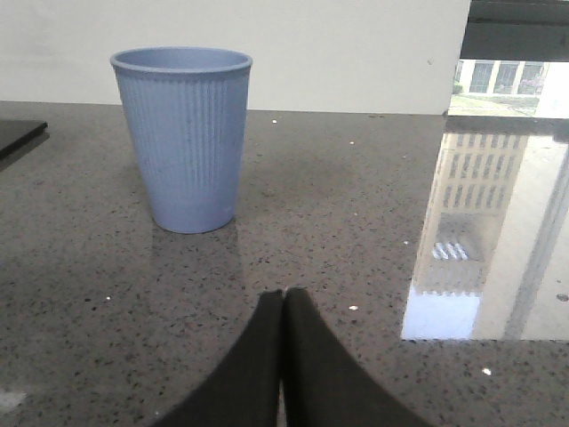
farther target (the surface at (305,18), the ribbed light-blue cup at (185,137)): the surface at (305,18)
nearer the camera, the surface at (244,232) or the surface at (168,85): the surface at (168,85)
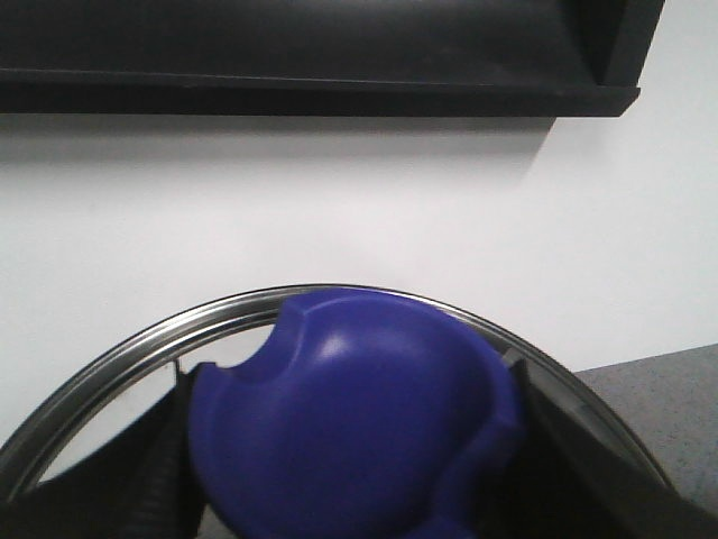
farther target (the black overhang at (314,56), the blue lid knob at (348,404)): the black overhang
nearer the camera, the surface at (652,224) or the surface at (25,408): the surface at (25,408)
